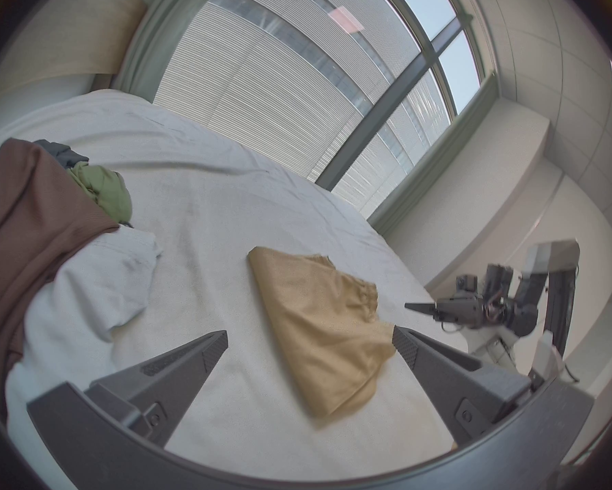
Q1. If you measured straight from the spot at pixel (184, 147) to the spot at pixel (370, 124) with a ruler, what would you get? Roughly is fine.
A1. 51 inches

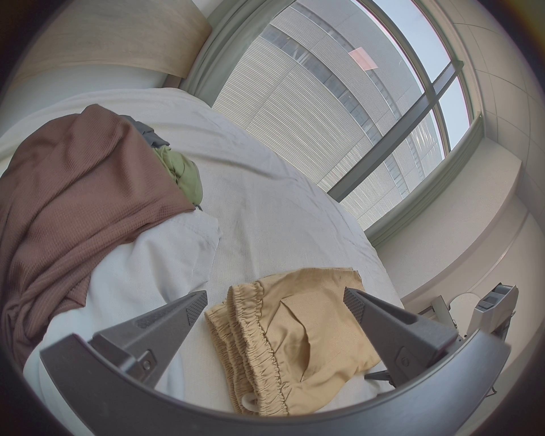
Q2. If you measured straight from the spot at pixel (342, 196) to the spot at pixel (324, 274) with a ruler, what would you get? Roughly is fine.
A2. 50 inches

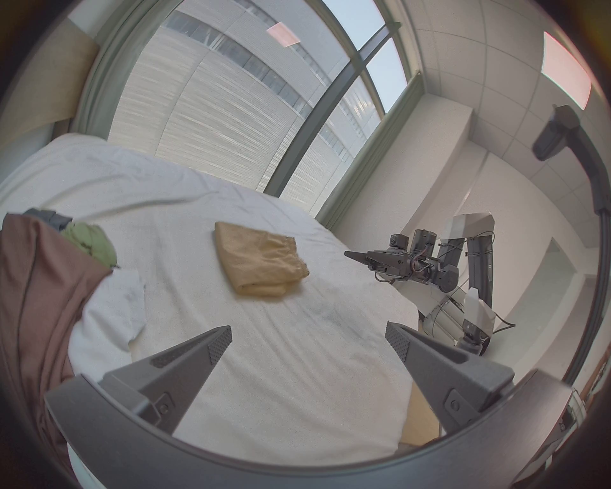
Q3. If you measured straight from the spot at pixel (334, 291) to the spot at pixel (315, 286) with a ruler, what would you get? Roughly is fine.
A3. 3 inches

